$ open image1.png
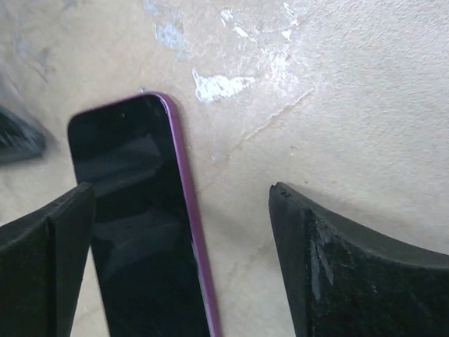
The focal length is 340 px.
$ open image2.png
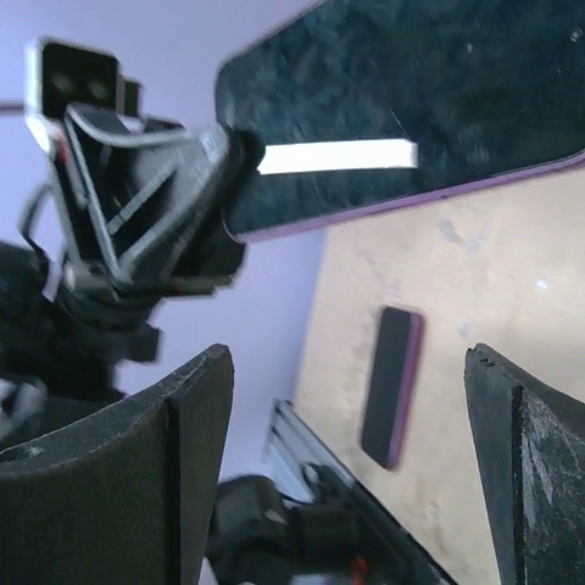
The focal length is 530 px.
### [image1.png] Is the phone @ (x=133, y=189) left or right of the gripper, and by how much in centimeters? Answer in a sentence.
For the fingers to line up with the phone @ (x=133, y=189), the hand should shift 2.6 centimetres left.

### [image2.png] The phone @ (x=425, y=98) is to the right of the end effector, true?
Yes

